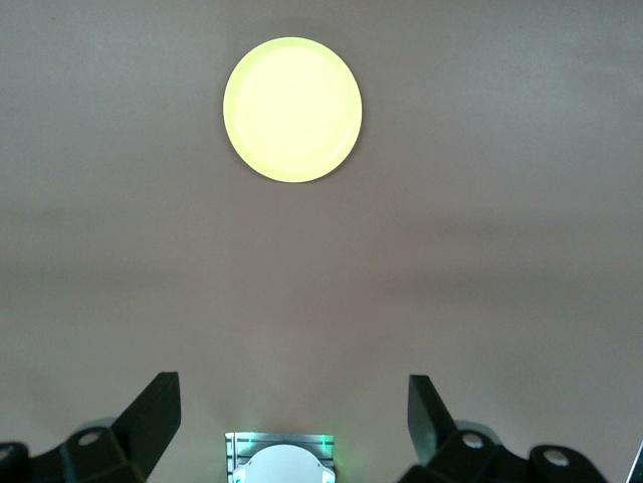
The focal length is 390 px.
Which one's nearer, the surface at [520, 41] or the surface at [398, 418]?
surface at [520, 41]
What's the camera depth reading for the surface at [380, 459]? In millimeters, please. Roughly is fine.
705
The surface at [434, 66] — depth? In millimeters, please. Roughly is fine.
522
